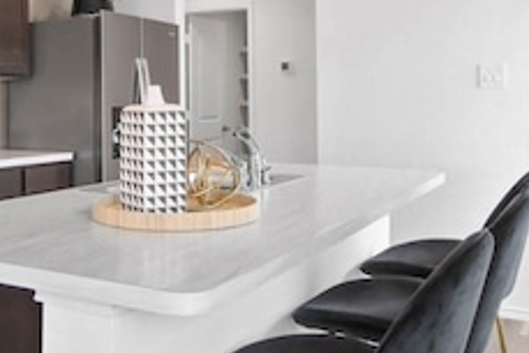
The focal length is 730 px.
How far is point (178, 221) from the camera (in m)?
1.61
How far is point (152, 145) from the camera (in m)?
1.63
